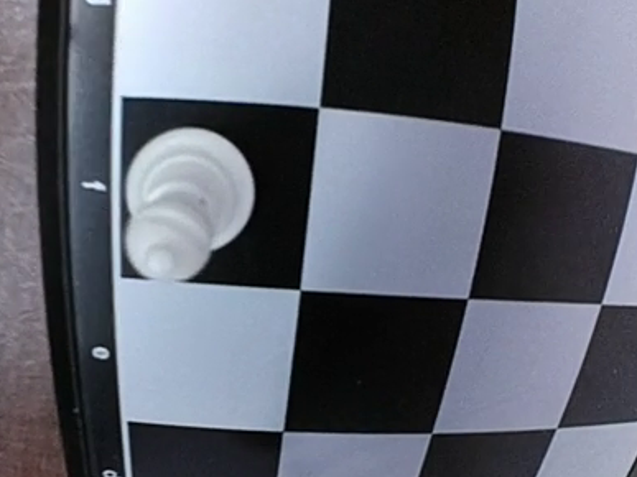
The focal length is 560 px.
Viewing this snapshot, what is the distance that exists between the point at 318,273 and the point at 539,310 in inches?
1.77

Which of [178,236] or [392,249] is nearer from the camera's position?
[178,236]

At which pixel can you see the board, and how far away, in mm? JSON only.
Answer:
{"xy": [469, 194], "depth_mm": 94}

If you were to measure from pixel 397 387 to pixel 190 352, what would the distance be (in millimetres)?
41

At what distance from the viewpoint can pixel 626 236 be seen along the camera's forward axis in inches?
3.98

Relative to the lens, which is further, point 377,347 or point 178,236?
point 377,347

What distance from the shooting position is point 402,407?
0.108 metres

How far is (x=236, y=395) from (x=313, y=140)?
0.050 meters

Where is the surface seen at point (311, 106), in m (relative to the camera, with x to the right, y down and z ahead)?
(-0.001, -0.021, 0.086)

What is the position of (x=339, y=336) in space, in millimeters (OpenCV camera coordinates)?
(4, 18, 101)

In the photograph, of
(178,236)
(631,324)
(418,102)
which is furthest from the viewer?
(631,324)

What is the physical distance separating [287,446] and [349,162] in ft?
0.193

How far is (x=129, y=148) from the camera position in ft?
0.279

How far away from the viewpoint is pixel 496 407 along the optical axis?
11.1 cm

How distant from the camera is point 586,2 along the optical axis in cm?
8.5

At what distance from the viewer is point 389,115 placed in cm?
8.8

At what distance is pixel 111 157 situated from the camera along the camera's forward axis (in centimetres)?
8.5

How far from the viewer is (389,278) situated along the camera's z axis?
98mm
